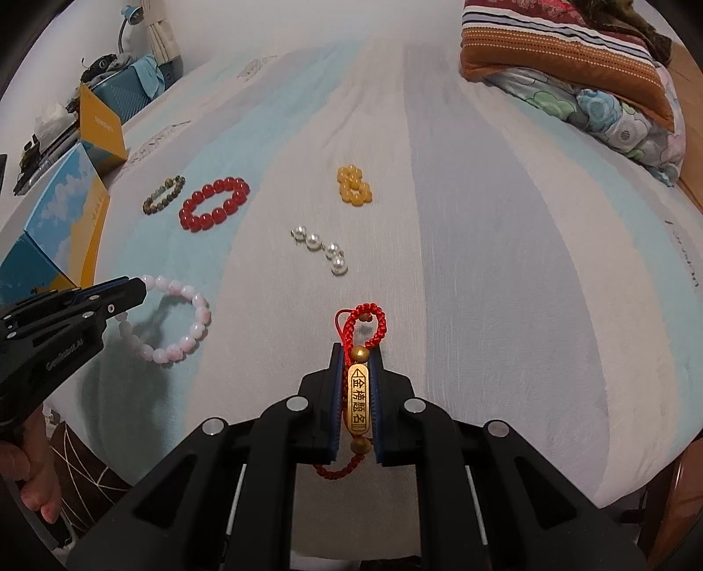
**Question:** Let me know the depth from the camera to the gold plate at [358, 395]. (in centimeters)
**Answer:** The camera is separated from the gold plate at [358, 395] by 10.1 cm.

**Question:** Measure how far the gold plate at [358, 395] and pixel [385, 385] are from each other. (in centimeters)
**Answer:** The distance of the gold plate at [358, 395] from pixel [385, 385] is about 1.5 cm.

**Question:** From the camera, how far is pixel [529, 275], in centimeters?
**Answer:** Pixel [529, 275] has a depth from the camera of 18.1 cm.

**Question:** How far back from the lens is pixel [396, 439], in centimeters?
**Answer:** The distance from the camera to pixel [396, 439] is 6.8 cm.

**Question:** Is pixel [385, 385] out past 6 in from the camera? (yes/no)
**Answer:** no

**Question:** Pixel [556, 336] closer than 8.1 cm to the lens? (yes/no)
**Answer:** no

